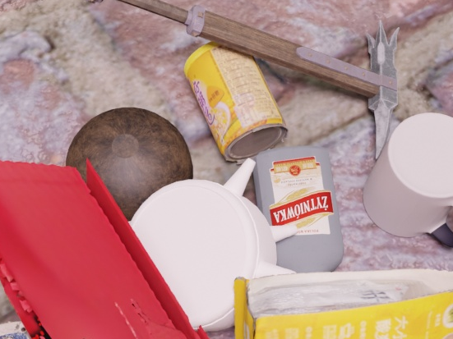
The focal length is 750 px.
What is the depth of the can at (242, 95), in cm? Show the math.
Edges: (208, 42), (259, 153)
Physical size ≈ 11.5 cm
Size in the image = √((259 - 208)² + (153 - 42)²) = 122 px
Distance = focal length · physical size / size in the image = 750 · 11.5 / 122 = 70.7 cm
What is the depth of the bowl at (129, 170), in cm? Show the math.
Edges: (93, 117), (169, 184)
Physical size ≈ 9.3 cm
Size in the image = √((169 - 93)² + (184 - 117)²) = 101 px
Distance = focal length · physical size / size in the image = 750 · 9.3 / 101 = 69.1 cm
